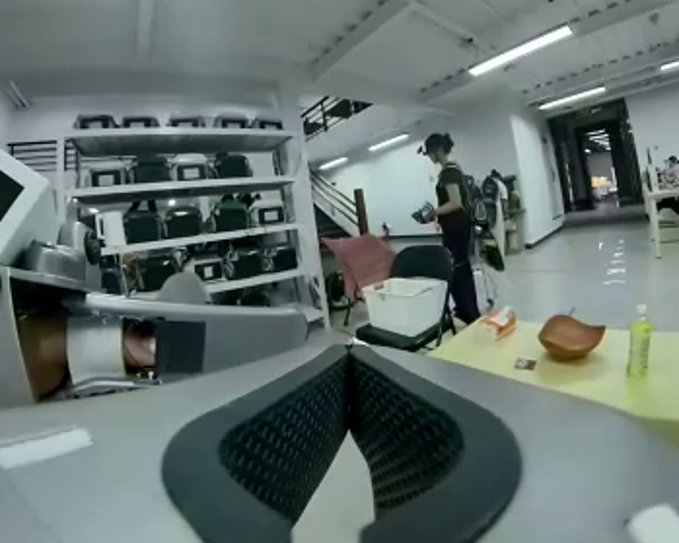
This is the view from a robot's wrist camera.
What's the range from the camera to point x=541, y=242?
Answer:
15 ft
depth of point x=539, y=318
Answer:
7 ft
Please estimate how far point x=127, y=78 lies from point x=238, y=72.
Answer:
4 ft
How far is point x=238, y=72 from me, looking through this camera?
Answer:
8 ft
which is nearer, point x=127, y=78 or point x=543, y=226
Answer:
point x=127, y=78
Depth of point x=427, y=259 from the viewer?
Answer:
5 ft
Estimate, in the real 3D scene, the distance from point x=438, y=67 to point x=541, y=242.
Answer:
12 ft
